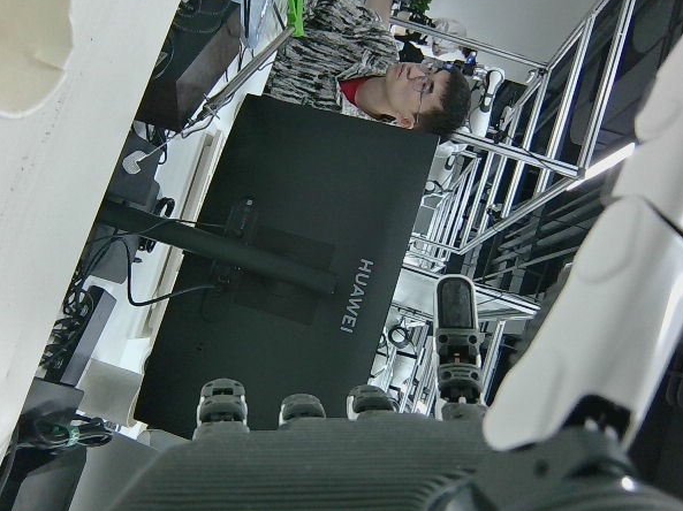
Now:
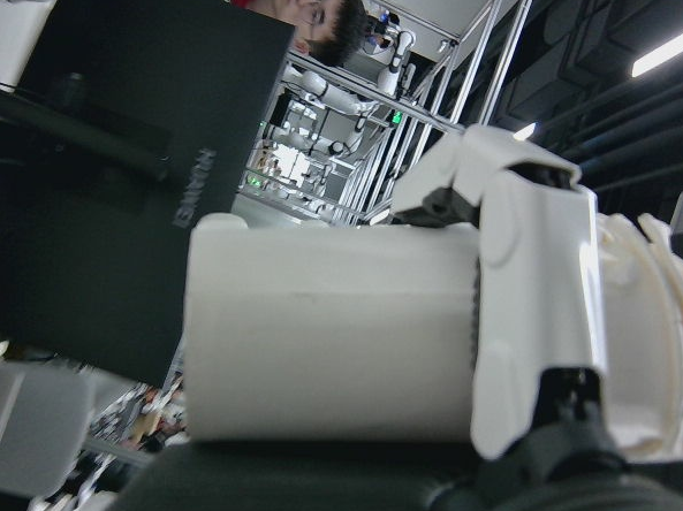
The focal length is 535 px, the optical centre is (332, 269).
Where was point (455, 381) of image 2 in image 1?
out of view
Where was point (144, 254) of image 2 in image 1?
[319, 359]
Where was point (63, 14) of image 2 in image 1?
[232, 148]
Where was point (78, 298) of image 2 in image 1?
[265, 400]
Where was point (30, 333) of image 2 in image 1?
hidden
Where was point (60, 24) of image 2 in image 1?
[230, 158]
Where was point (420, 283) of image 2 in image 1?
out of view
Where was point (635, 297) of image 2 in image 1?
out of view
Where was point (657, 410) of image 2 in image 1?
out of view
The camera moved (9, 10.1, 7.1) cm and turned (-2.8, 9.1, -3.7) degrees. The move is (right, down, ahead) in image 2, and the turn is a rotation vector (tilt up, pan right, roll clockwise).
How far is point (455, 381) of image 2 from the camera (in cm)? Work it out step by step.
Match in image 1: out of view, so can't triangulate
Depth ≈ 11.8 cm
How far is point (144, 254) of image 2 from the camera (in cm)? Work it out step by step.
Match in image 1: (319, 359)
Lens distortion: small
Corrected for the turn = (319, 359) rotated by (2.8, -9.1, 3.7) degrees = (228, 330)
Parallax in x = 228 - 144 = 84 px
Pixels from centre = 228 - 332 = -104 px
Depth = (focal length * move right - pixels from centre * move ahead) / parallax = (535 * 9 - (-104) * 7.1) / 84 = (4815 - (-738.4)) / 84 = 5553.4 / 84 = 66.1 cm
